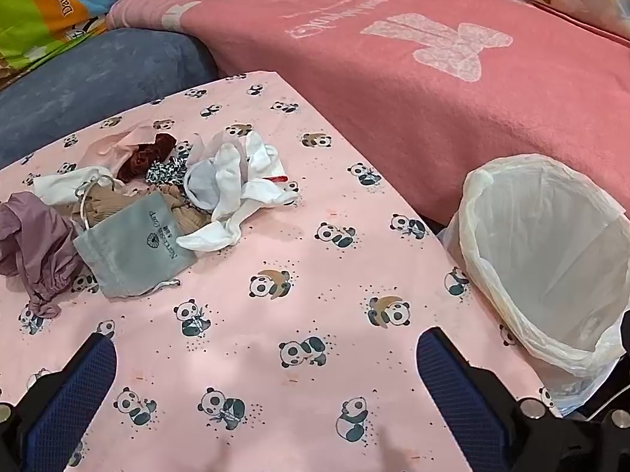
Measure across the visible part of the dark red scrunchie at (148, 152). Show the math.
Actual size ≈ 7.6 cm
Edge pixels: (121, 179), (171, 136)
Apparent size = √((171 − 121)² + (179 − 136)²) = 66 px
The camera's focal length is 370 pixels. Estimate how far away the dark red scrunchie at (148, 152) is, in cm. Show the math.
Depth = focal length × actual size ÷ apparent size = 370 × 7.6 ÷ 66 = 42.6 cm
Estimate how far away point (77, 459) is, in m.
0.215
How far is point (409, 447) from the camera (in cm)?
20.5
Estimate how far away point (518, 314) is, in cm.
23.0
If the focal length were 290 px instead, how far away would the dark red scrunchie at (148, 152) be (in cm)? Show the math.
Depth = focal length × actual size ÷ apparent size = 290 × 7.6 ÷ 66 = 33.4 cm
